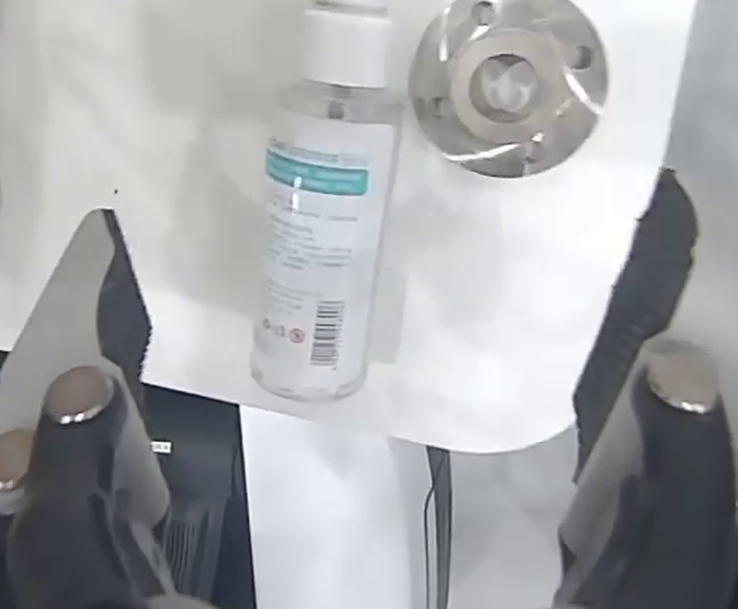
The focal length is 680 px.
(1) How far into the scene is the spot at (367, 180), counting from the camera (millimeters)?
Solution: ~184 millimeters.
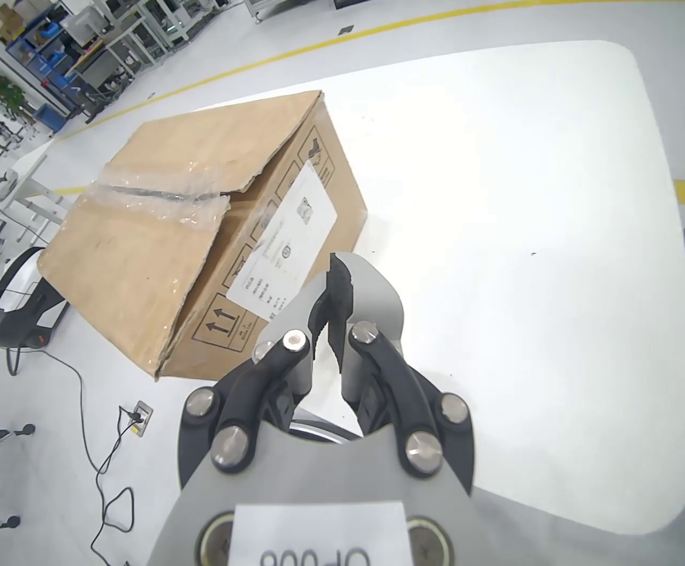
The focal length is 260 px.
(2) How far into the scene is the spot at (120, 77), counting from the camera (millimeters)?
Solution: ~4046 millimeters.
